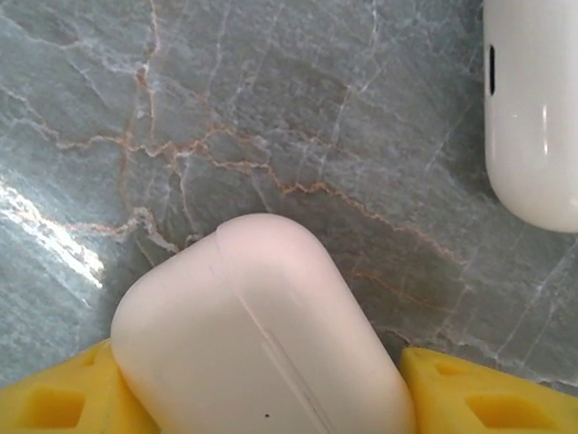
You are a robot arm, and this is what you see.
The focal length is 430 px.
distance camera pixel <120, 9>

approximately 7.8 centimeters

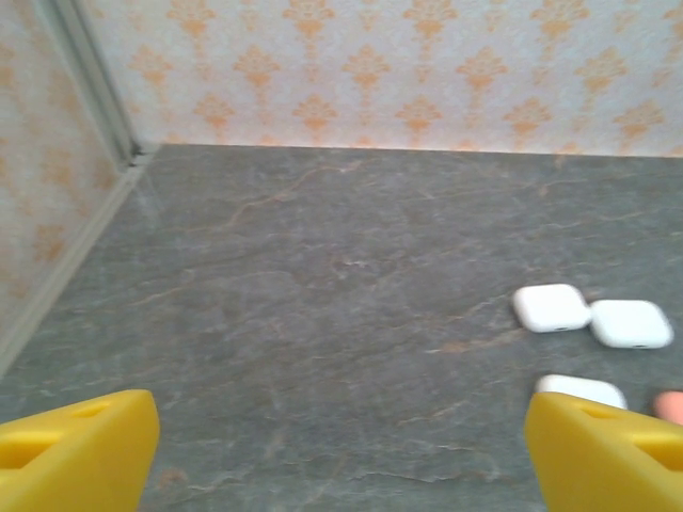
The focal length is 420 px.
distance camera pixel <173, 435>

approximately 31.5 centimeters

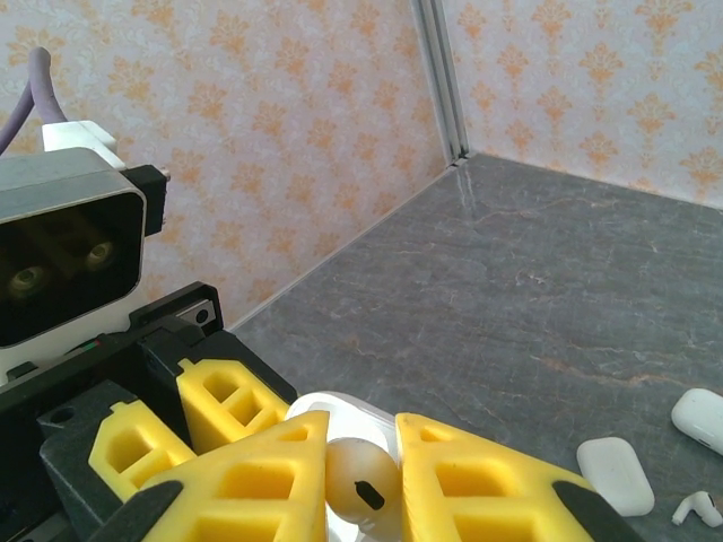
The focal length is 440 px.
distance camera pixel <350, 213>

approximately 82.2 centimeters

